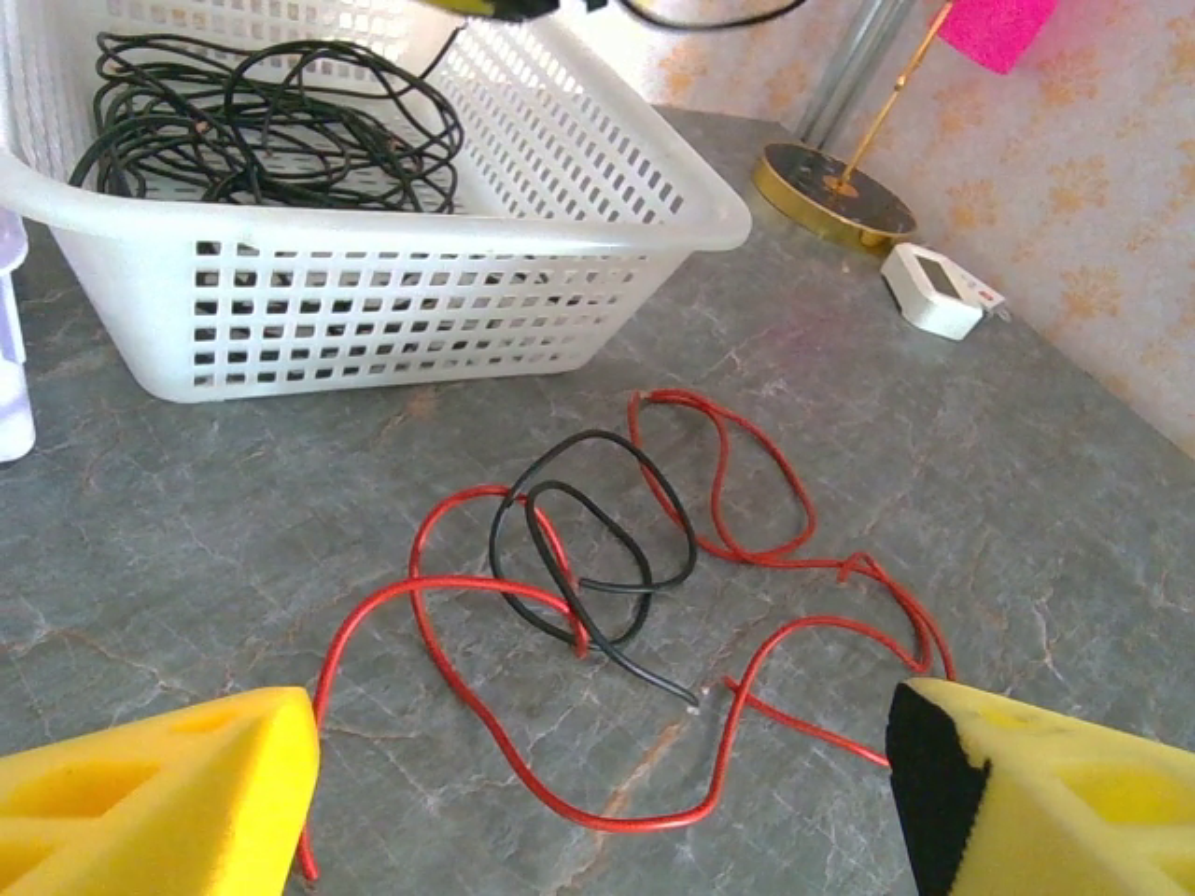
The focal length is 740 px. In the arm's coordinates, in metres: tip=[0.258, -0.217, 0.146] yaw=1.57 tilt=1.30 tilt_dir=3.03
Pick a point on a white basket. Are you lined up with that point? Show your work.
White basket: at (221, 299)
Spot straight below the gripper: below the picture
Offset right in the picture ≈ -0.098 m
Offset up in the picture ≈ 0.148 m
Picture right, in the arm's axes = (cos(yaw), sin(yaw)) = (cos(1.57), sin(1.57)) = (0.001, 1.000)
Picture up, in the arm's axes = (-sin(yaw), cos(yaw)) = (-1.000, 0.001)
Move = offset right * picture right + offset up * picture up = -0.098 * (0.001, 1.000) + 0.148 * (-1.000, 0.001) = (-0.148, -0.098) m
New position = tip + move = (0.258, -0.217) + (-0.148, -0.098) = (0.110, -0.315) m
Length of the move = sqrt((-0.148)^2 + (-0.098)^2) = 0.178 m
Lined up (within 0.02 m)? 0.178 >= 0.02, so no
